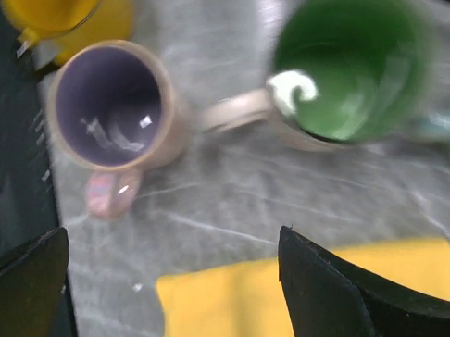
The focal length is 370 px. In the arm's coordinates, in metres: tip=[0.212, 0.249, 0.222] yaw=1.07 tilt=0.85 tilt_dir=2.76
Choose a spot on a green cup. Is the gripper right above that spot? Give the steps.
Green cup: at (356, 40)
Going straight down, the gripper lands at: (210, 202)
Offset right in the image: about 0.113 m
Offset up in the image: about 0.125 m
Image right, in the arm's axes = (cos(yaw), sin(yaw)) = (cos(1.07), sin(1.07)) = (0.480, 0.877)
Image up, in the arm's axes = (-sin(yaw), cos(yaw)) = (-0.877, 0.480)
Move = offset right * image right + offset up * image up = 0.113 * (0.480, 0.877) + 0.125 * (-0.877, 0.480) = (-0.055, 0.159) m
Goal = tip + move = (0.212, 0.249) + (-0.055, 0.159) = (0.157, 0.408) m
Distance to move = sqrt((-0.055)^2 + 0.159^2) = 0.168 m
Lined up (within 0.02 m)? 0.168 >= 0.02, so no
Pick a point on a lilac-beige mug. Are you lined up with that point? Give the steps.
Lilac-beige mug: at (118, 117)
Going straight down, the gripper lands at: (210, 202)
Offset right in the image: about -0.091 m
Offset up in the image: about 0.083 m
Image right, in the arm's axes = (cos(yaw), sin(yaw)) = (cos(1.07), sin(1.07)) = (0.480, 0.877)
Image up, in the arm's axes = (-sin(yaw), cos(yaw)) = (-0.877, 0.480)
Move = offset right * image right + offset up * image up = -0.091 * (0.480, 0.877) + 0.083 * (-0.877, 0.480) = (-0.116, -0.040) m
Goal = tip + move = (0.212, 0.249) + (-0.116, -0.040) = (0.096, 0.209) m
Distance to move = sqrt((-0.116)^2 + (-0.040)^2) = 0.123 m
Lined up (within 0.02 m)? 0.123 >= 0.02, so no
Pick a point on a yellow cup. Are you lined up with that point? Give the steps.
Yellow cup: at (72, 8)
Going straight down, the gripper lands at: (210, 202)
Offset right in the image: about -0.134 m
Offset up in the image: about 0.189 m
Image right, in the arm's axes = (cos(yaw), sin(yaw)) = (cos(1.07), sin(1.07)) = (0.480, 0.877)
Image up, in the arm's axes = (-sin(yaw), cos(yaw)) = (-0.877, 0.480)
Move = offset right * image right + offset up * image up = -0.134 * (0.480, 0.877) + 0.189 * (-0.877, 0.480) = (-0.230, -0.027) m
Goal = tip + move = (0.212, 0.249) + (-0.230, -0.027) = (-0.018, 0.222) m
Distance to move = sqrt((-0.230)^2 + (-0.027)^2) = 0.232 m
Lined up (within 0.02 m)? 0.232 >= 0.02, so no
